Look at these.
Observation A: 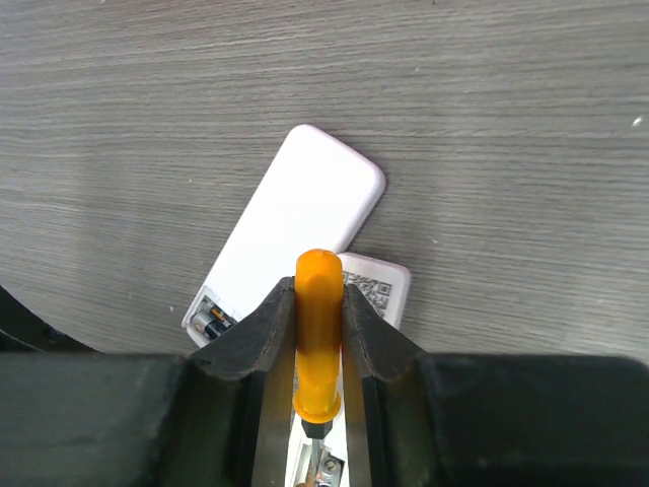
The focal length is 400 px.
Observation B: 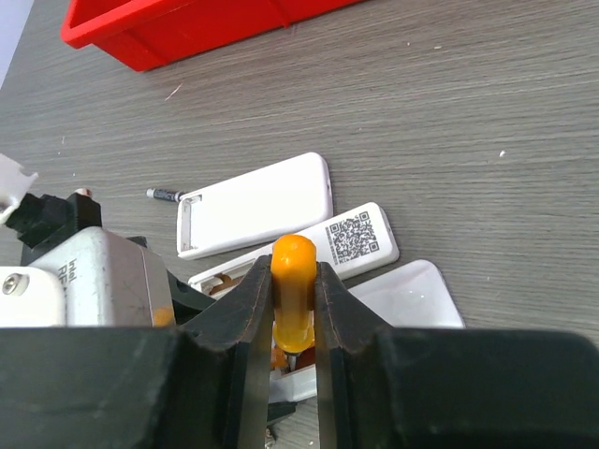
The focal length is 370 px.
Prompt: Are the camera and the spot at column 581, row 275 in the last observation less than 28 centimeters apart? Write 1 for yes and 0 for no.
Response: 1

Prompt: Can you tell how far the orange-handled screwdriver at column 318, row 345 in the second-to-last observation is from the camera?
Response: Seen from the camera, the orange-handled screwdriver at column 318, row 345 in the second-to-last observation lies at a depth of 13.4 centimeters.

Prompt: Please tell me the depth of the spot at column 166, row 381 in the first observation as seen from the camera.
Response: The spot at column 166, row 381 in the first observation sits 3.3 centimeters from the camera.

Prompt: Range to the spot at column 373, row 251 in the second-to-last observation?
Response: The camera is separated from the spot at column 373, row 251 in the second-to-last observation by 19.4 centimeters.

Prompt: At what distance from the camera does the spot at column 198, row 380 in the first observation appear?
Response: Along the camera's viewing axis, the spot at column 198, row 380 in the first observation is 3.7 centimeters out.

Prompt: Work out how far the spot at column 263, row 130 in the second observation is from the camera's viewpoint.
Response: The spot at column 263, row 130 in the second observation has a depth from the camera of 29.8 centimeters.

